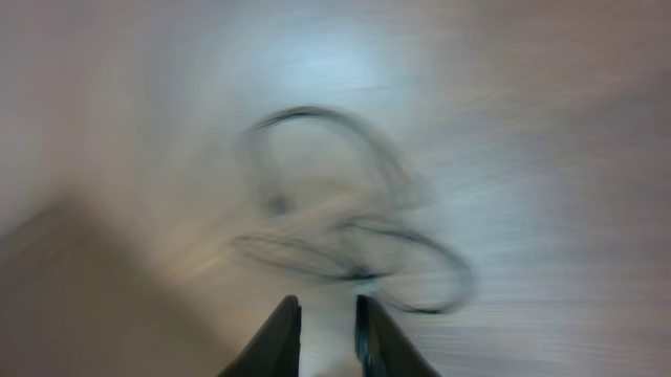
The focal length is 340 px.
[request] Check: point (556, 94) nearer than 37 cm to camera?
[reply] Yes.
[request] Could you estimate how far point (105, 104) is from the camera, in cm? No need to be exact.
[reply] 31 cm.
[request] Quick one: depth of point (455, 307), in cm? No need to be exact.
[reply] 28 cm.
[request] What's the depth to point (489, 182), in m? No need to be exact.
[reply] 0.19 m.
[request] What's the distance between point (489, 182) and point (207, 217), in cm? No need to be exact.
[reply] 29 cm.
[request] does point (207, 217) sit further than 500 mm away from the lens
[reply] No.
